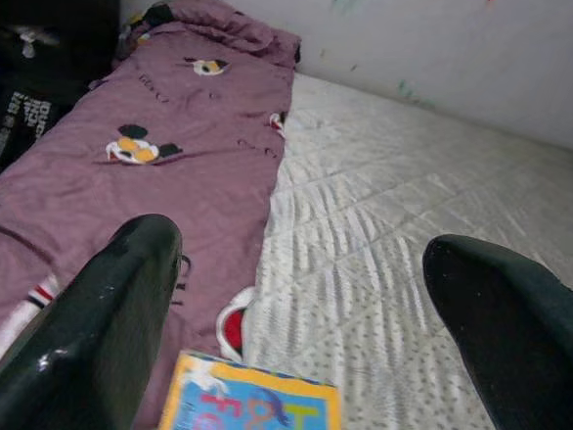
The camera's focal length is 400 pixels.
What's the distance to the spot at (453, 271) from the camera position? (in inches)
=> Approximately 3.5 in
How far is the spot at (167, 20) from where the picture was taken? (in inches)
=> Approximately 46.9 in
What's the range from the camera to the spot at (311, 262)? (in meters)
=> Approximately 0.631 m
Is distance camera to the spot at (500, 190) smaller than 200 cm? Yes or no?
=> Yes
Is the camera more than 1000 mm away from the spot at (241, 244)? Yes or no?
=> No
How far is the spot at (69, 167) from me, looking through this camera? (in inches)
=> Approximately 24.5 in
